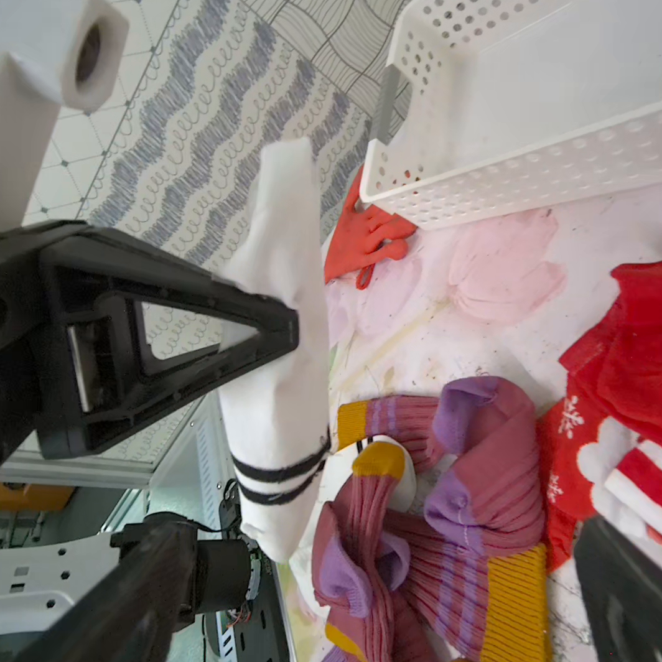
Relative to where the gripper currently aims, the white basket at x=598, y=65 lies 7 inches right and 4 inches up.
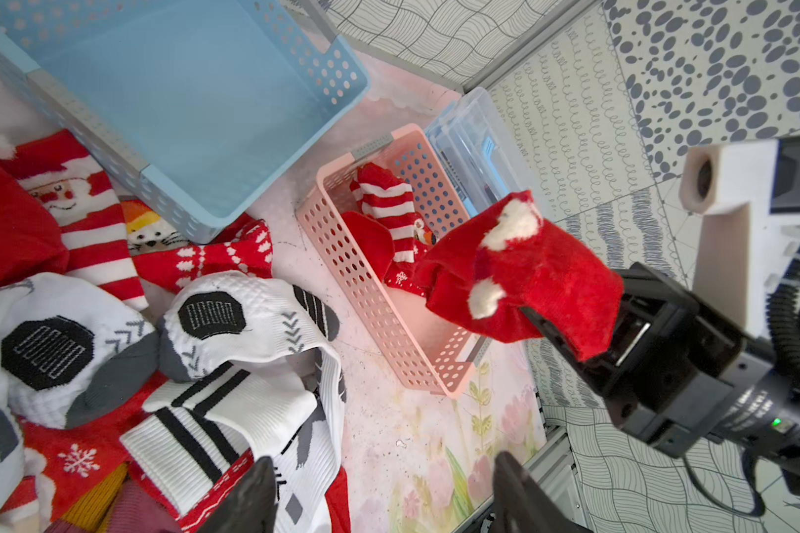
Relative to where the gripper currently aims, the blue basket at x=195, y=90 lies 8 inches left and 4 inches up.
